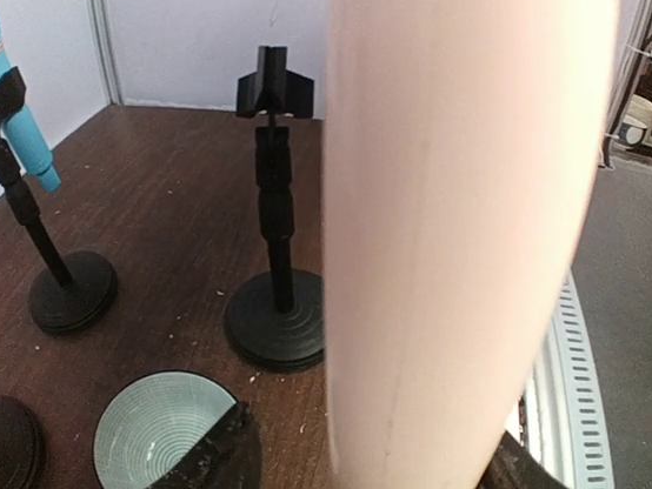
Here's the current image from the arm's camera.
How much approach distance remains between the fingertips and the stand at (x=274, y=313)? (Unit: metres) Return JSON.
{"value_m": 0.210}

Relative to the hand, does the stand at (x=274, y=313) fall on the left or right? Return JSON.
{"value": "left"}

